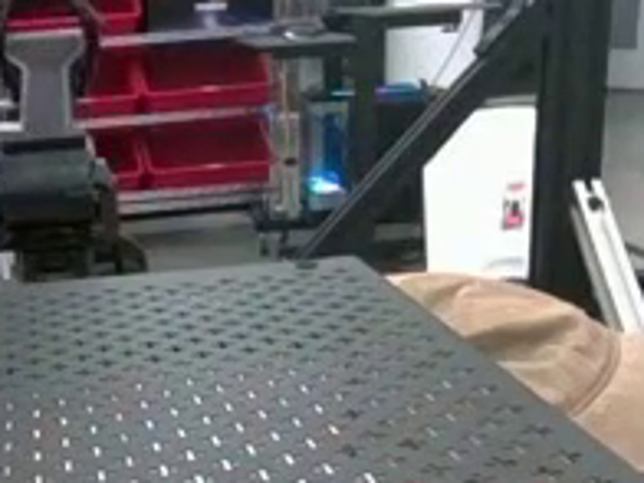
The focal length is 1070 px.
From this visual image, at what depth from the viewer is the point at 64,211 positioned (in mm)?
703

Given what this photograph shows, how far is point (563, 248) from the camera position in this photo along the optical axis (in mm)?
831

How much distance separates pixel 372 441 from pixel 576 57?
59.6 cm

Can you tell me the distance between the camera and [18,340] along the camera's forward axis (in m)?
0.357

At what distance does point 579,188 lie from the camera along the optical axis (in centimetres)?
81.7

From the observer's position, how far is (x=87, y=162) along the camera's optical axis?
28.36 inches

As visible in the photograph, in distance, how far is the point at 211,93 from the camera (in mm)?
4710

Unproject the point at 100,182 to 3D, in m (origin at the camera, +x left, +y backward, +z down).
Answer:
(0.150, -0.718, -0.041)

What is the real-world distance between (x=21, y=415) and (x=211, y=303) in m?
0.119

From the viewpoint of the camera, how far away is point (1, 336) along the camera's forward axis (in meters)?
0.362

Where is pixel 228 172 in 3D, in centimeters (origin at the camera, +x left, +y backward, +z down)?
(42.6, -478.1, -30.1)

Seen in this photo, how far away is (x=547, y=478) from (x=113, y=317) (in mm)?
176

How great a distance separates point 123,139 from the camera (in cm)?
467.7

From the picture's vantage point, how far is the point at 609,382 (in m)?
0.601

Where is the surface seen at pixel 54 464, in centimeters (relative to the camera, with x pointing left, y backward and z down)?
(6.8, -26.2, 5.7)
